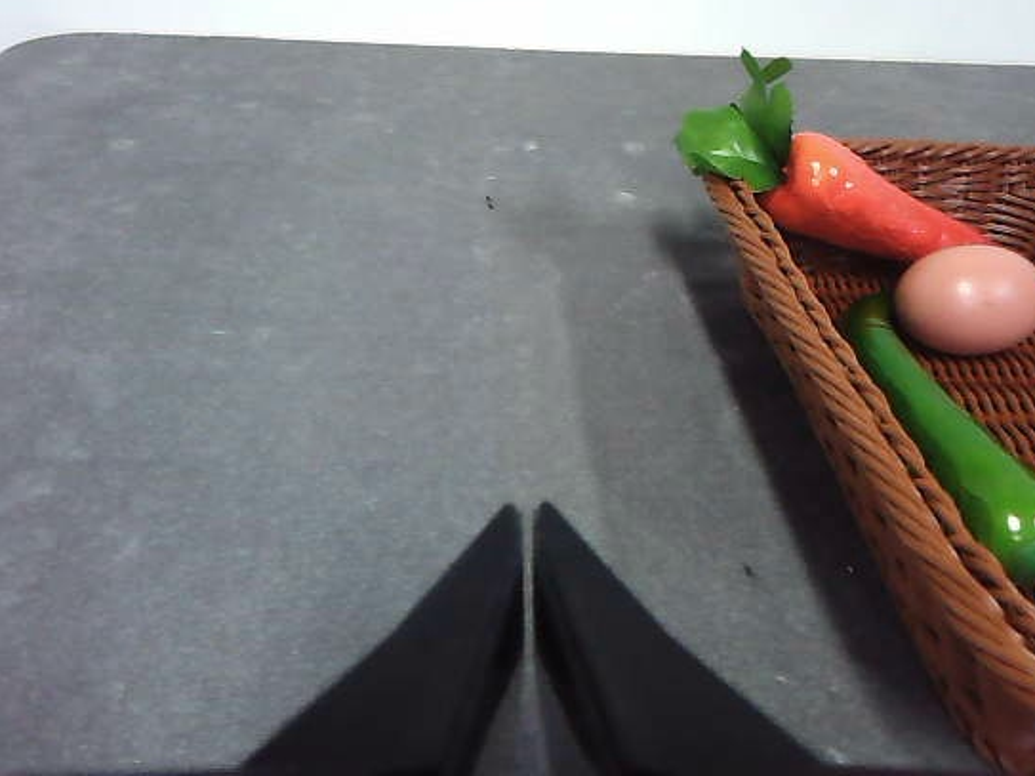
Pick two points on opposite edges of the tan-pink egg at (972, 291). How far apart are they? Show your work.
Actual size ~ 4.5 cm
Edges: (972, 245), (972, 355)
Size in the image = 355 - 245 = 110 px
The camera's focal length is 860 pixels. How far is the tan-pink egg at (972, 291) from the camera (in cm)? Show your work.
Depth = focal length * actual size / size in the image = 860 * 4.5 / 110 = 35.2 cm
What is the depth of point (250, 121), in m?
0.554
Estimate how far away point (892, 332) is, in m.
0.325
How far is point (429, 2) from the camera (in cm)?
69.9
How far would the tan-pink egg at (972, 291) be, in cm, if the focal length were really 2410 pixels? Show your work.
Depth = focal length * actual size / size in the image = 2410 * 4.5 / 110 = 98.6 cm
